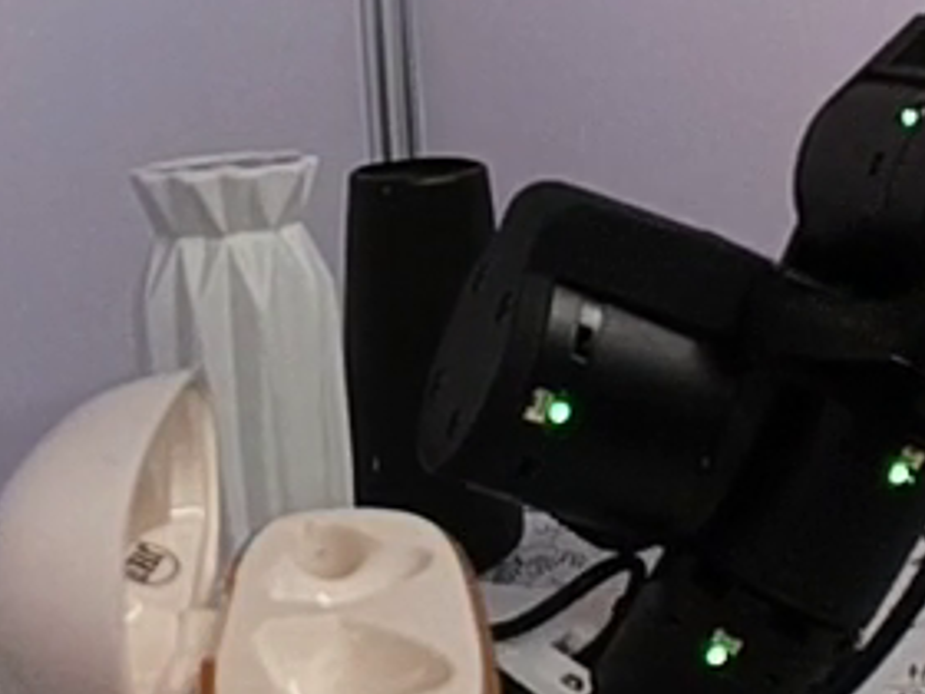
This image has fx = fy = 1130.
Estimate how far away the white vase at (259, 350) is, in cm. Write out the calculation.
True span ≈ 7.1 cm
Endpoints: (146, 363), (337, 342)
Span in pixels = √((337 - 146)² + (363 - 342)²) = 192 px
Depth = focal length · true span / span in pixels = 1130 · 7.1 / 192 = 41.8 cm
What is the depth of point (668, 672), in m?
0.250
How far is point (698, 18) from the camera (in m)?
0.745
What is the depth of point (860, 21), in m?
0.674
